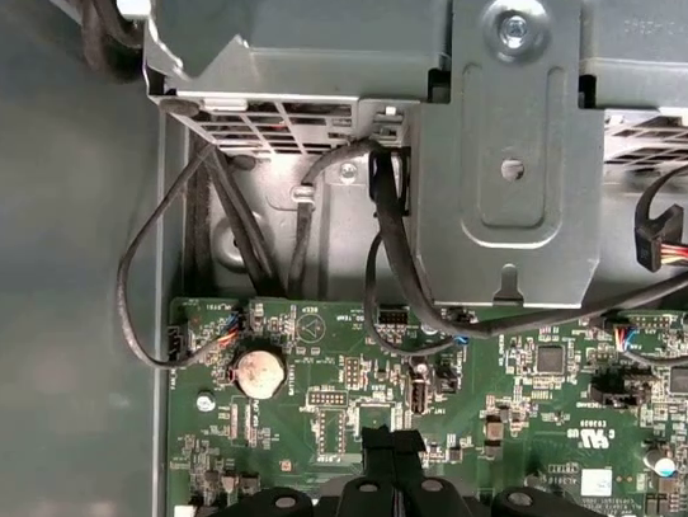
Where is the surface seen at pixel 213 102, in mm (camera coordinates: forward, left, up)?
(136, 35, 42)

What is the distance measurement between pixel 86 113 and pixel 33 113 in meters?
0.03

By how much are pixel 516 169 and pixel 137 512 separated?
0.19m

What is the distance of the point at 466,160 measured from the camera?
0.13 metres

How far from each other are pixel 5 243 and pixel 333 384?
13.4 cm

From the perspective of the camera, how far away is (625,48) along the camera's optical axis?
128 millimetres

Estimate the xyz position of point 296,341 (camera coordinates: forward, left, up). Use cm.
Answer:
(21.4, 2.0, -3.5)

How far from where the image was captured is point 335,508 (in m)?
0.10

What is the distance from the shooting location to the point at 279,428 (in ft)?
0.71

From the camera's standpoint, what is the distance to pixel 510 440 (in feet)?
0.70

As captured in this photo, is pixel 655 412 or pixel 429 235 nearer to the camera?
pixel 429 235

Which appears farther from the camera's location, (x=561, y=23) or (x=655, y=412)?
(x=655, y=412)

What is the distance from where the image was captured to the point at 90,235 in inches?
6.16

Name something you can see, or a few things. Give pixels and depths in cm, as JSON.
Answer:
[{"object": "folded steel bracket", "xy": [513, 134], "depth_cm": 12.8}, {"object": "round coin battery", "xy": [259, 372], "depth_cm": 20.8}]

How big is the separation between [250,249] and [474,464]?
134mm

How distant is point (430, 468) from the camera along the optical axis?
0.21m

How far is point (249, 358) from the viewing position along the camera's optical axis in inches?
8.21

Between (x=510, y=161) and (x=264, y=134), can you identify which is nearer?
(x=510, y=161)
